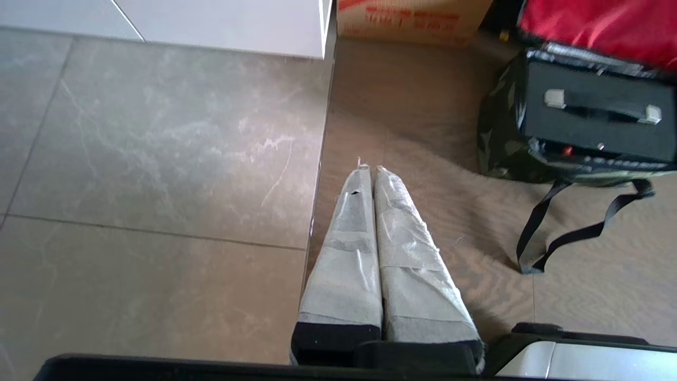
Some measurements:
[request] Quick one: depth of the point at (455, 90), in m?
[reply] Roughly 0.762 m.
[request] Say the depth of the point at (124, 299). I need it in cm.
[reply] It's roughly 64.4 cm from the lens.
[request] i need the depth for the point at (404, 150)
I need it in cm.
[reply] Its depth is about 72.4 cm.
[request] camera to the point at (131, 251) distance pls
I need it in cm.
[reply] Maybe 66.6 cm.
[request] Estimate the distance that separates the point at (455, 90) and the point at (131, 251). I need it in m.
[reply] I get 0.755 m.
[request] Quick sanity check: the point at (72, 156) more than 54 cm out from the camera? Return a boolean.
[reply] true
